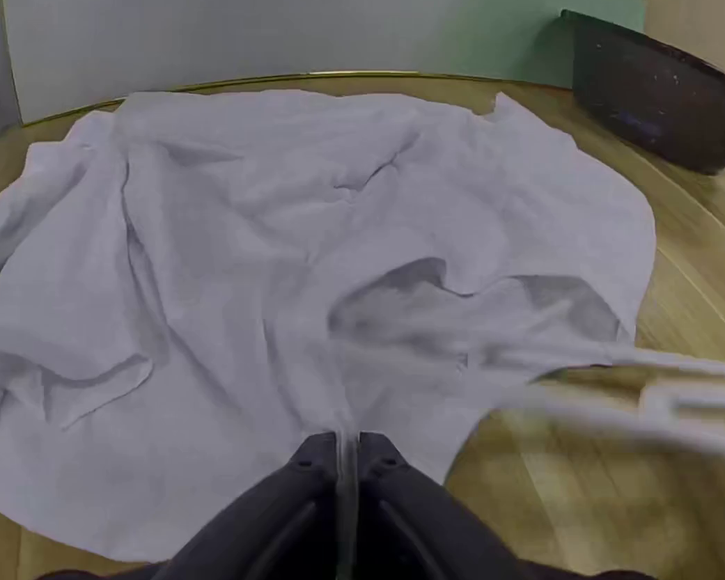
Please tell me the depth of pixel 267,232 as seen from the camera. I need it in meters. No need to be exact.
About 0.23 m.
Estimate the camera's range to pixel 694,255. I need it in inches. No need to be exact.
Roughly 11 in.
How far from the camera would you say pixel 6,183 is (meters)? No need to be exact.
Approximately 0.29 m.
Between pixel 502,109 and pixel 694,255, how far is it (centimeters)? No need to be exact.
The distance is about 24 cm.
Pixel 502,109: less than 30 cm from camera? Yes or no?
No
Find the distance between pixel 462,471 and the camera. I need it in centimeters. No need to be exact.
Looks like 16 cm.
